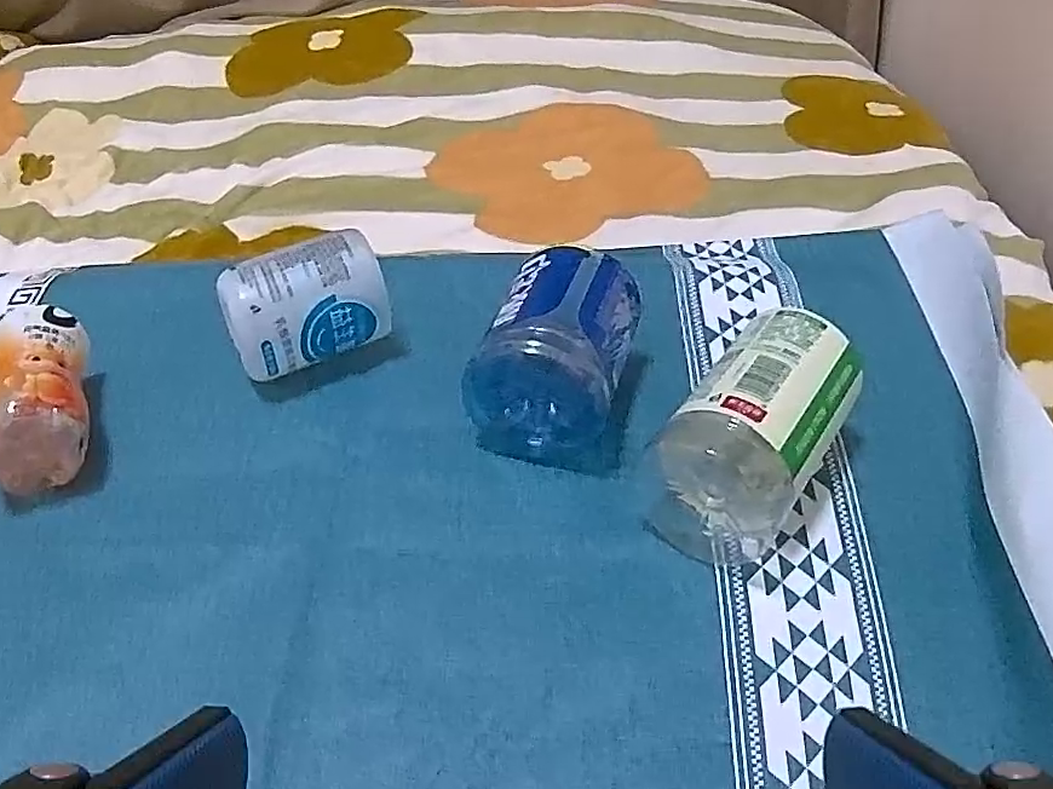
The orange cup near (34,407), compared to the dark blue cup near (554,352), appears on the left side in the image.
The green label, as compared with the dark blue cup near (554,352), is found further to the right in the image.
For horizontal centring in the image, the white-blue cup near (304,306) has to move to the right.
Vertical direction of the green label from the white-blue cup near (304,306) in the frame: down
